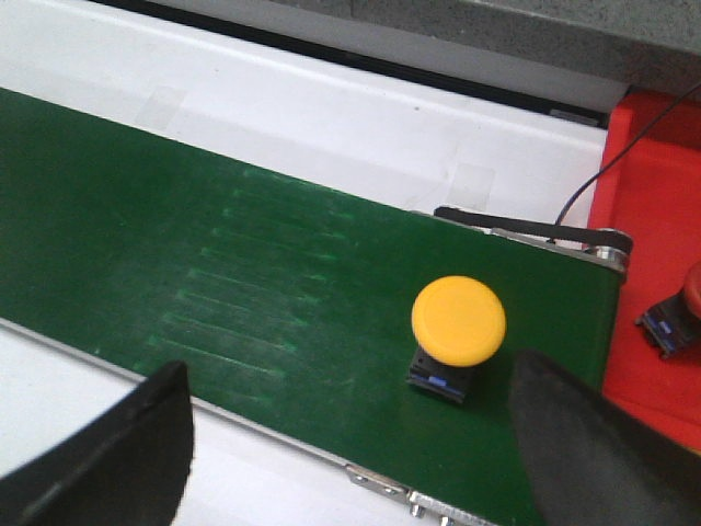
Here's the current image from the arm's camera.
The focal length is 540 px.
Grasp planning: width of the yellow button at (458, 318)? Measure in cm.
4.0

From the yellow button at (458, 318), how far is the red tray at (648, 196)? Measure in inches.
9.9

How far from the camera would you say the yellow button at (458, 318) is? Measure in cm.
23.4

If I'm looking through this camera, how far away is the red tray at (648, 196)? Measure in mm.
401

